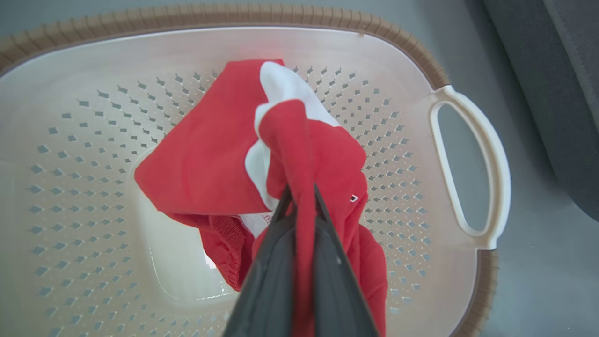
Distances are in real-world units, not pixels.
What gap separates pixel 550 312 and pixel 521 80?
1.359ft

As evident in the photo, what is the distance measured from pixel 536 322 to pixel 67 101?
0.69 m

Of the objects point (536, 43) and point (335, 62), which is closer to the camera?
point (335, 62)

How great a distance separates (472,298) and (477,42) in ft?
1.47

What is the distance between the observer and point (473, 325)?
0.441 ft

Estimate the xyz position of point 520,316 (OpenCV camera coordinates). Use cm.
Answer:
(37.3, 23.3, 36.4)

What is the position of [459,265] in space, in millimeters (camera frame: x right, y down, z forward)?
(113, 61, 159)

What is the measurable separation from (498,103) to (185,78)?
0.49 meters

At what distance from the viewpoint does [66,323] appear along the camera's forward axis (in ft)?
0.46

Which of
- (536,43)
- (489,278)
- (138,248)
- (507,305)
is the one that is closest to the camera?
(489,278)

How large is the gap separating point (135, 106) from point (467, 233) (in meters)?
0.28

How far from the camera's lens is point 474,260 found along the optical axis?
15.2cm

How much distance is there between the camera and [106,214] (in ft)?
0.68

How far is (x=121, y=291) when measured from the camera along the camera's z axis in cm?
19.4

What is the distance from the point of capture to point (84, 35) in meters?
0.12

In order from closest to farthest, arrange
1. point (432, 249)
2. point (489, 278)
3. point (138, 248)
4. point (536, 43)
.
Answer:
point (489, 278)
point (432, 249)
point (138, 248)
point (536, 43)

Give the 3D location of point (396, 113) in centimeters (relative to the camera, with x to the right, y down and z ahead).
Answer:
(8.3, -5.7, 19.5)

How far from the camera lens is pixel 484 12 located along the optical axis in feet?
1.19

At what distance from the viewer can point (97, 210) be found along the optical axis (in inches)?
7.76

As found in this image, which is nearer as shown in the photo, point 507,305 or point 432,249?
point 432,249

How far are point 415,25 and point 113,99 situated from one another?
0.42 m

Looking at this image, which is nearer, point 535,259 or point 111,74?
point 111,74

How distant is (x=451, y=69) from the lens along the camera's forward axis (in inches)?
14.44
